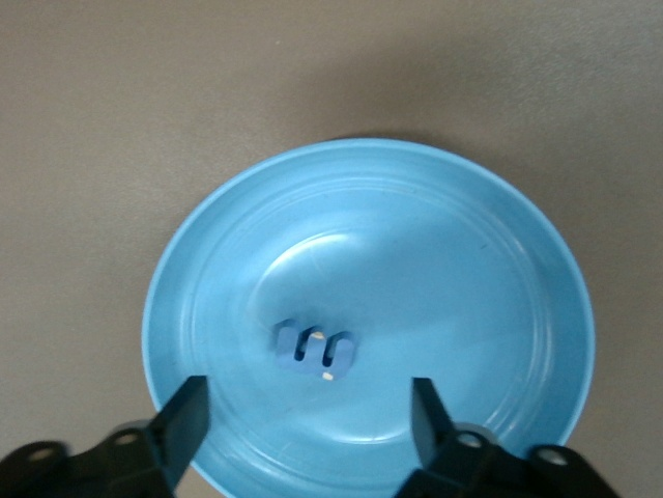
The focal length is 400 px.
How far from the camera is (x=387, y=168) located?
16.5 centimetres

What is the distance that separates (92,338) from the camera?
21.2cm

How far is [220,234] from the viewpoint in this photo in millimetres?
179

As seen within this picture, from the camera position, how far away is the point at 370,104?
17.4 cm

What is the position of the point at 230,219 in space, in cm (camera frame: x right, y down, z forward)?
(-4.6, -1.5, 17.6)

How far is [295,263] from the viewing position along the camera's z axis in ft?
0.623

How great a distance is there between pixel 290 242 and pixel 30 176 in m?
0.129

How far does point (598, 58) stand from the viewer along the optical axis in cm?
16.4

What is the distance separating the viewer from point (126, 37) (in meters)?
0.172

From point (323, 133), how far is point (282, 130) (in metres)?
0.019

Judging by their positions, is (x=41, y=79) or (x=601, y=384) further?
(x=601, y=384)

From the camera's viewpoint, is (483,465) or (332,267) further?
(332,267)

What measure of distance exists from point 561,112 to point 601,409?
0.151 metres

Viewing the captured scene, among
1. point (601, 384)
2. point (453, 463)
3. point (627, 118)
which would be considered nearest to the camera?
point (453, 463)

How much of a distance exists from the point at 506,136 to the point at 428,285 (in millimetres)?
74

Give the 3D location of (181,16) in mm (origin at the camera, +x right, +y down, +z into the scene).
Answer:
(-65, -101, 169)

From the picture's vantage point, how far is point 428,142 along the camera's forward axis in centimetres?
17.7
